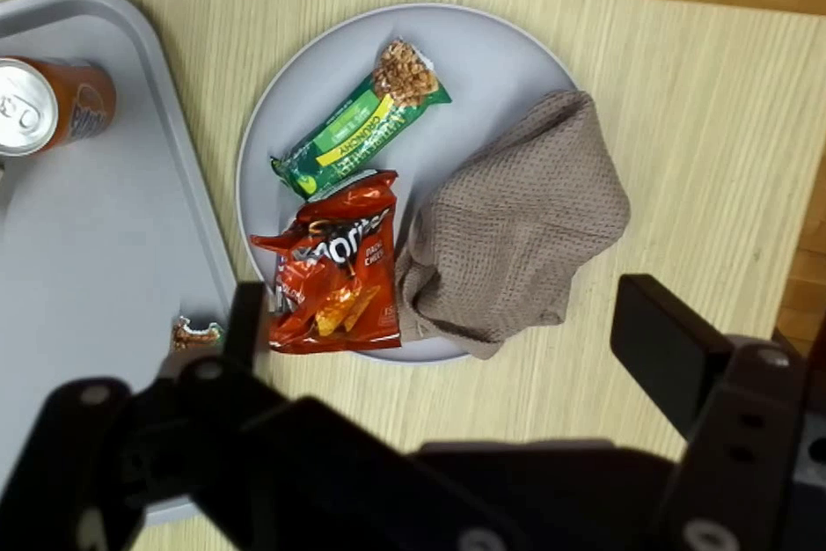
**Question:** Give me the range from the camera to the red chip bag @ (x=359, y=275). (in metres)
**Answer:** The red chip bag @ (x=359, y=275) sits about 0.435 metres away.

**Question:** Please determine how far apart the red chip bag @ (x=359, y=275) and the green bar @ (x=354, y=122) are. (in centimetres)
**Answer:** approx 10.4 centimetres

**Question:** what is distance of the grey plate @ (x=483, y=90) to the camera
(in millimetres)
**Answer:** Somewhere near 458 millimetres.

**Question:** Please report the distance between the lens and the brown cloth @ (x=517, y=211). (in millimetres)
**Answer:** About 426 millimetres from the camera.

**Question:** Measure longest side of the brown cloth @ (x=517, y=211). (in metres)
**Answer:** around 0.196 metres

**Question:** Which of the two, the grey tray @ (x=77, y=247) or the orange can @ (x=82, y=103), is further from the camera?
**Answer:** The more distant is the grey tray.

